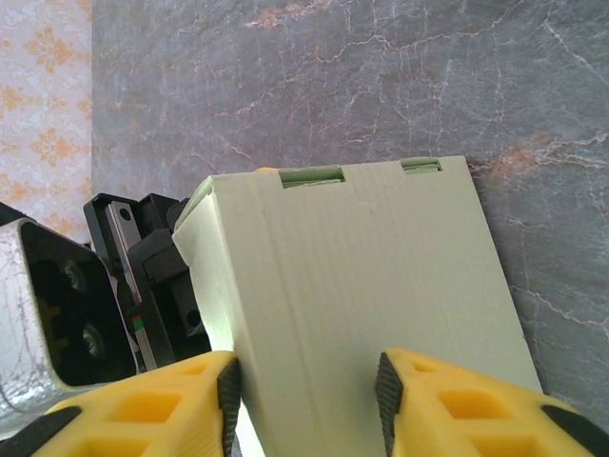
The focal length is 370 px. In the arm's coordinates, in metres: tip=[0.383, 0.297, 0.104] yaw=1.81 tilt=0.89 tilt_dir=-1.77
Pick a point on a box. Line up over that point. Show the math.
Box: pixel (324, 267)
Where the gripper would land: (465, 296)
Error right in the image ≈ 0.001 m
Error up in the image ≈ 0.025 m
Image right, in the arm's axes = (cos(yaw), sin(yaw)) = (cos(1.81), sin(1.81)) = (-0.237, 0.972)
Image up, in the arm's axes = (-sin(yaw), cos(yaw)) = (-0.972, -0.237)
Move = error right · image right + error up · image up = 0.001 · (-0.237, 0.972) + 0.025 · (-0.972, -0.237) = (-0.025, -0.005) m
Target = tip + move = (0.383, 0.297) + (-0.025, -0.005) = (0.358, 0.292) m
Length of the move = √((-0.025)² + (-0.005)²) = 0.025 m
Lined up already (within 0.02 m)? 0.025 ≥ 0.02, so no
